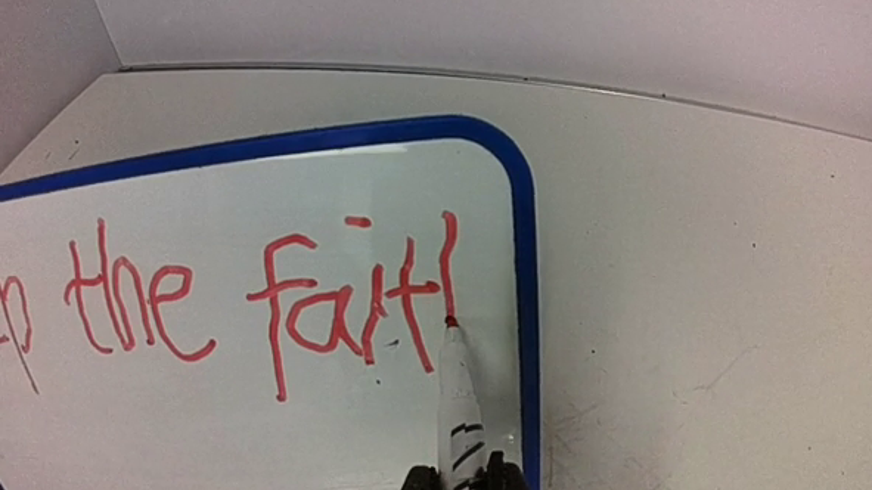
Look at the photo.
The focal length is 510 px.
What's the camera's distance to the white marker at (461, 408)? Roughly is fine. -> 11 centimeters
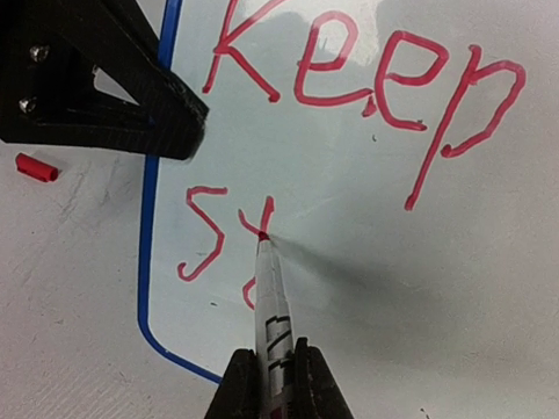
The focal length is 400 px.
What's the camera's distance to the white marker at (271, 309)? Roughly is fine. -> 10 centimeters
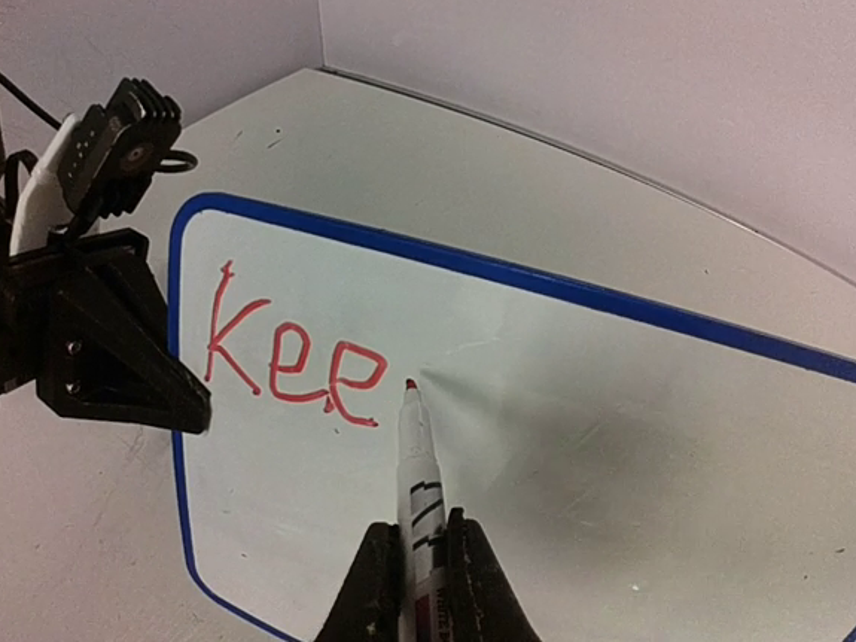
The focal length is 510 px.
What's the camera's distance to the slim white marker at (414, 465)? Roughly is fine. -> 11 centimeters
